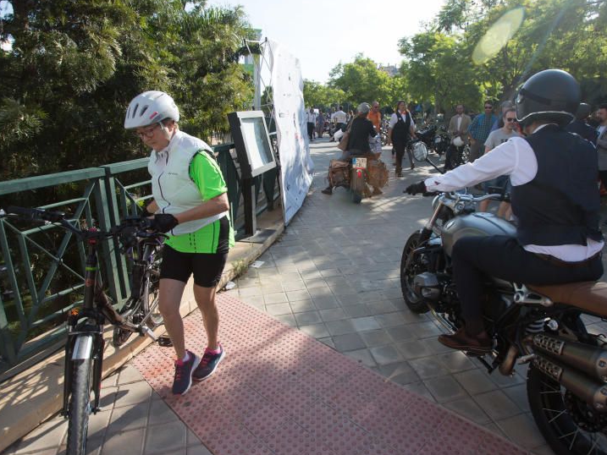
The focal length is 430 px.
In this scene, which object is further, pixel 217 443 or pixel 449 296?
pixel 449 296

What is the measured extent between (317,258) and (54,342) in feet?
9.81

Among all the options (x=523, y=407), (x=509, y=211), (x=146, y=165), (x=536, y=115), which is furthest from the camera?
(x=509, y=211)

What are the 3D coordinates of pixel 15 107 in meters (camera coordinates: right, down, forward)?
(-3.04, -1.27, 4.82)

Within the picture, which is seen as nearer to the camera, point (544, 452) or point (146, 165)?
point (544, 452)

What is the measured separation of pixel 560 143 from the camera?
2.13 metres

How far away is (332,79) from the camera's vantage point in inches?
1998

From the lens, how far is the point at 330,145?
69.2 feet

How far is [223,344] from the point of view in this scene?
348 centimetres

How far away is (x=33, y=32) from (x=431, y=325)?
216 inches

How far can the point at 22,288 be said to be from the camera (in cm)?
584

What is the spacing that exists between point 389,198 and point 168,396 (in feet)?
22.1

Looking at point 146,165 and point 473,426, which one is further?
point 146,165

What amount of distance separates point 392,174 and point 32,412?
10336mm

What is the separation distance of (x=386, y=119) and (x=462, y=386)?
23063 millimetres

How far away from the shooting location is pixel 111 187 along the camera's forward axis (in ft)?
11.5

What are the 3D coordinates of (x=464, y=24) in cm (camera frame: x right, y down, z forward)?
(739, -933, 1940)

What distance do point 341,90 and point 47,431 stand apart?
46.8 metres

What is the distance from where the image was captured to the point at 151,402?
2.84 metres

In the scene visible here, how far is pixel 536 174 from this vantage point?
212 cm

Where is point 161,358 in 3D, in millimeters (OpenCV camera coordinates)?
(-1063, 985, 3325)

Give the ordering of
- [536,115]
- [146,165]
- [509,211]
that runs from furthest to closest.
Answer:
[509,211] → [146,165] → [536,115]

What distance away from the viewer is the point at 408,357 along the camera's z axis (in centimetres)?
320
